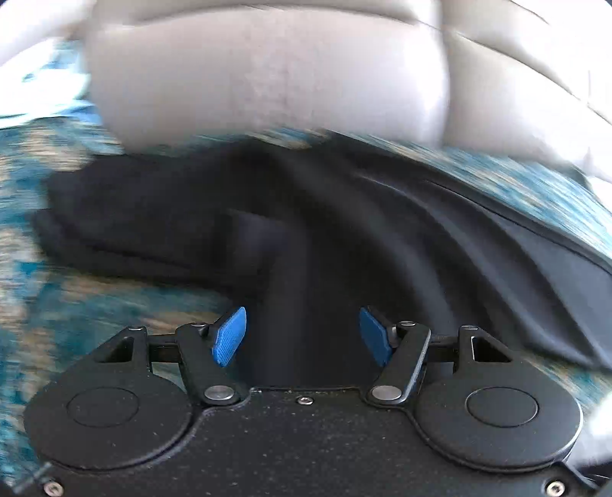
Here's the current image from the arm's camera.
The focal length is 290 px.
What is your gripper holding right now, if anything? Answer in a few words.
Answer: Nothing
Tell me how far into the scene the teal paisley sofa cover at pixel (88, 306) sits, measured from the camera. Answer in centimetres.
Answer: 20.9 centimetres
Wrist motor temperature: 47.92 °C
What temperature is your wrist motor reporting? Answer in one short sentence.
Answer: My wrist motor is reporting 47.92 °C.
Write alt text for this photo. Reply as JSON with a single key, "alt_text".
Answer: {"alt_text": "A black gripper with two blue-tipped fingers in front of dark fabric lying on a teal and beige patterned cover, with pale padded cushions behind."}
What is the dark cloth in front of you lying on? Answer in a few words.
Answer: A teal and beige patterned cover
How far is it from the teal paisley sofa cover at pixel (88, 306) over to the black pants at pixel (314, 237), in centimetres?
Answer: 22.7 centimetres
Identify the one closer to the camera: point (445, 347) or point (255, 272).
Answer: Point (445, 347)
